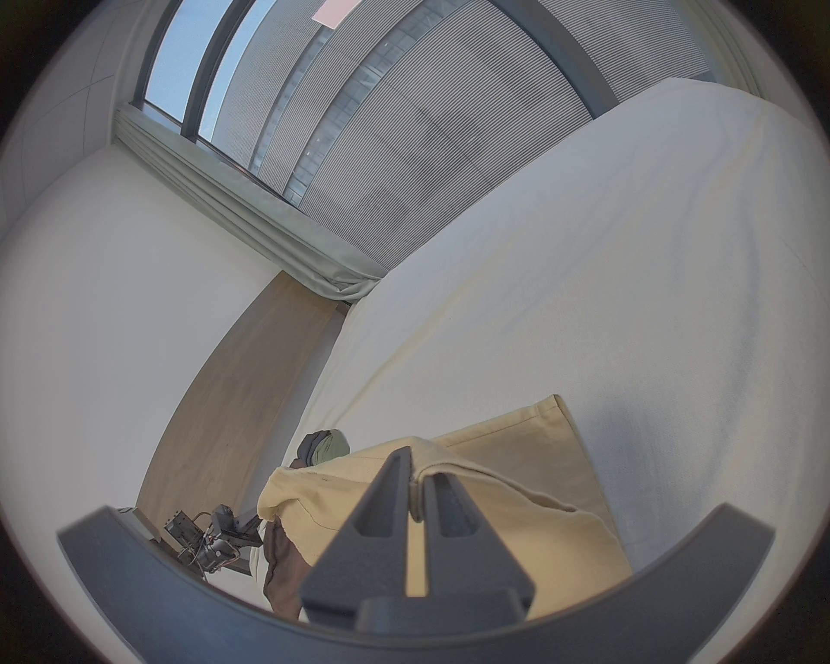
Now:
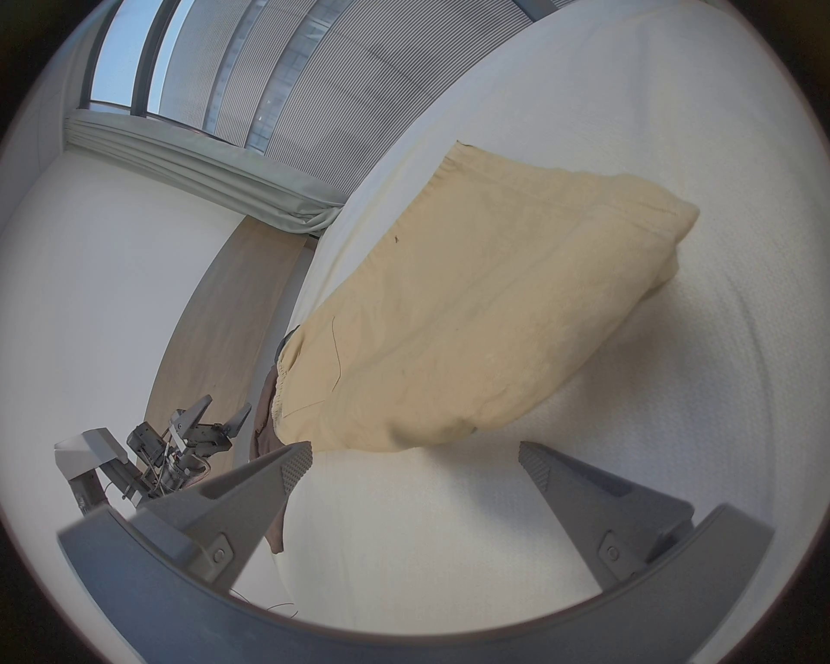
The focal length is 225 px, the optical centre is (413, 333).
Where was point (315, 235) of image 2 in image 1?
[347, 301]
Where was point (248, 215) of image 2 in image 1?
[284, 271]
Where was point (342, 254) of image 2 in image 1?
[381, 373]
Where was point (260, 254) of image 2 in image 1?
[290, 315]
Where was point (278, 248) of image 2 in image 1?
[309, 311]
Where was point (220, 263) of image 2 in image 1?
[249, 317]
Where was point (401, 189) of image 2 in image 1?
[457, 347]
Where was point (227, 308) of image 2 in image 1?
[250, 367]
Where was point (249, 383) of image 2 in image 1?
[262, 448]
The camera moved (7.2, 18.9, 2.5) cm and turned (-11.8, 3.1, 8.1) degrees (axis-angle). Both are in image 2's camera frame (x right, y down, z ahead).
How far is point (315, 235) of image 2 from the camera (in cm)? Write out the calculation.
Match in image 1: (347, 301)
Lens distortion: too large to triangulate
Estimated depth ~ 118.2 cm
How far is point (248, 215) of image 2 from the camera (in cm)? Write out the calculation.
Match in image 1: (284, 271)
Lens distortion: too large to triangulate
Estimated depth ~ 99.0 cm
